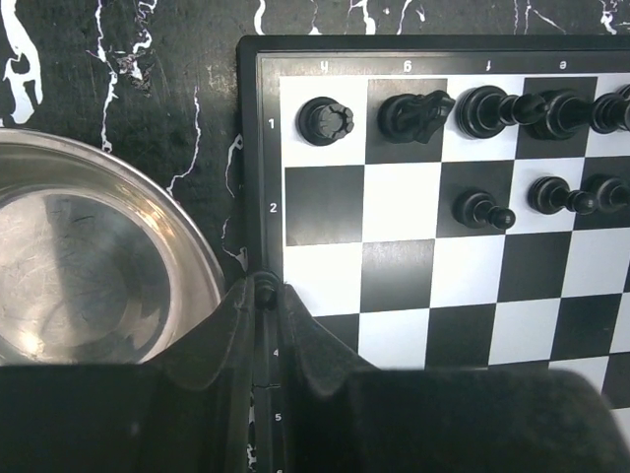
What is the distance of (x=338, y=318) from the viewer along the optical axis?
0.607 ft

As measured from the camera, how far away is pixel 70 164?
13.7 centimetres

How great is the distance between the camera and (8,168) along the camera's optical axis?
135 millimetres

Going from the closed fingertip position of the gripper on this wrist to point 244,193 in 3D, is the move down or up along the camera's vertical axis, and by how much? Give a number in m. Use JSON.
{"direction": "up", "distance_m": 0.036}

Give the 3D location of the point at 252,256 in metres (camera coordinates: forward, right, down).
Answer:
(0.172, -0.026, 0.008)

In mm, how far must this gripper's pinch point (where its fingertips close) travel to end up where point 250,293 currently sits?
21

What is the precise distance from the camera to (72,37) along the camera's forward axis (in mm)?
150

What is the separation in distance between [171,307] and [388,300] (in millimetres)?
92

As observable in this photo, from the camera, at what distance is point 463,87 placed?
0.170 metres

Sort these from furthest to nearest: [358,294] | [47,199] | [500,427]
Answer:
[358,294], [47,199], [500,427]

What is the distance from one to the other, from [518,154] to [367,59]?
0.243ft

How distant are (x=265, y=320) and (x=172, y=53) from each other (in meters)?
0.113

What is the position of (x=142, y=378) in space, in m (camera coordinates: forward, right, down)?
(0.031, -0.013, 0.011)

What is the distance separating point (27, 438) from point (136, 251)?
0.147m

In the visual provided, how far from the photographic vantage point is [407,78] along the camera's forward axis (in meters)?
0.165

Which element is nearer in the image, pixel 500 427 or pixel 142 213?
pixel 500 427

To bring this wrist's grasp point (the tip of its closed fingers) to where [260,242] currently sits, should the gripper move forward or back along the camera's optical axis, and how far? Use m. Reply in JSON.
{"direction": "forward", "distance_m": 0.021}

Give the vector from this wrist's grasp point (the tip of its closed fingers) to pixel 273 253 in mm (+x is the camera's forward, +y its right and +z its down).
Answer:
(23, 1, -12)

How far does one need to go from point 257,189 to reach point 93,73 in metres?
0.077

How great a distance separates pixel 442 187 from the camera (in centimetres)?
17.9

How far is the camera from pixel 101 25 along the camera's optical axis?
151 mm

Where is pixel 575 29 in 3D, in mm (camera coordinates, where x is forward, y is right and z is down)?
(192, 109, -88)

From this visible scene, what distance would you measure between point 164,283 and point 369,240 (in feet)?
0.282

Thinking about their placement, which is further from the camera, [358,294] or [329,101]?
[358,294]

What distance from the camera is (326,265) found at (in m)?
0.177

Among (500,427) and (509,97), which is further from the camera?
(509,97)

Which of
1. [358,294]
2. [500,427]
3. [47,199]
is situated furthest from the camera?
[358,294]
